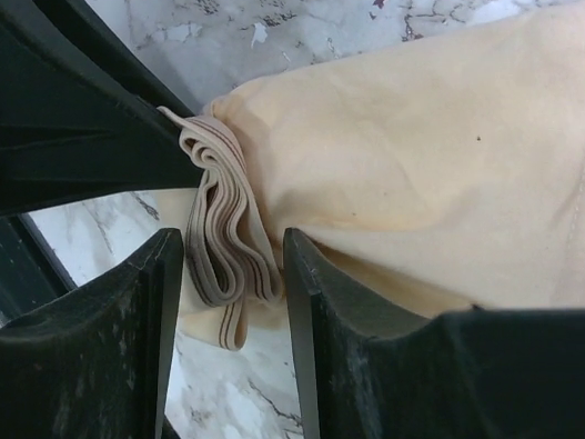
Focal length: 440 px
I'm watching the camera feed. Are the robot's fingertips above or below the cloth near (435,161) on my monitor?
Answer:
Below
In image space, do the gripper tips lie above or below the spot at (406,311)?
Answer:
Above
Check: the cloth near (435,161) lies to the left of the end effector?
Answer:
No
